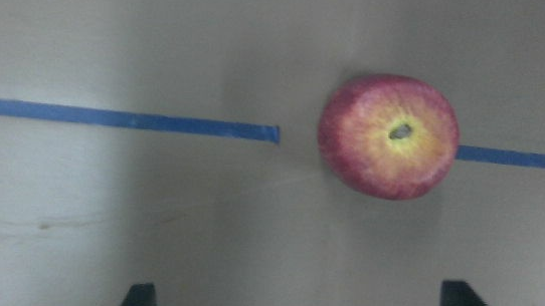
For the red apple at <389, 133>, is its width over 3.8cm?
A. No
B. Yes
B.
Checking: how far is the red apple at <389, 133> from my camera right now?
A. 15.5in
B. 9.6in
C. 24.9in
B.
